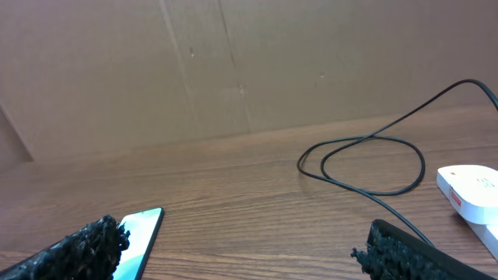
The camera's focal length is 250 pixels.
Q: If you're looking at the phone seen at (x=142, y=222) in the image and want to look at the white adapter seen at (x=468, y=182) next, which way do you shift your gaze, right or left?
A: Right.
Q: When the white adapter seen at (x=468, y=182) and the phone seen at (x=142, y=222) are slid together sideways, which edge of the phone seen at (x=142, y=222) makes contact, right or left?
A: Right.
